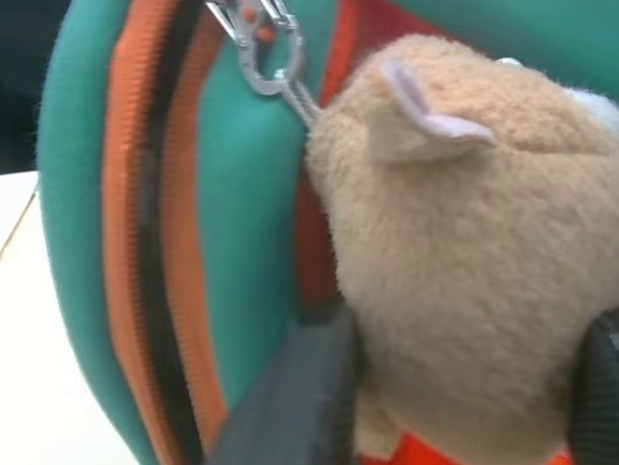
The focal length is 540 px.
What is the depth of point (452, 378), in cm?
8.2
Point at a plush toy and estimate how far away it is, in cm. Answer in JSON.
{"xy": [498, 203], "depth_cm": 7.7}
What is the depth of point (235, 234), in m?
0.093
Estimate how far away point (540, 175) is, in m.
0.078
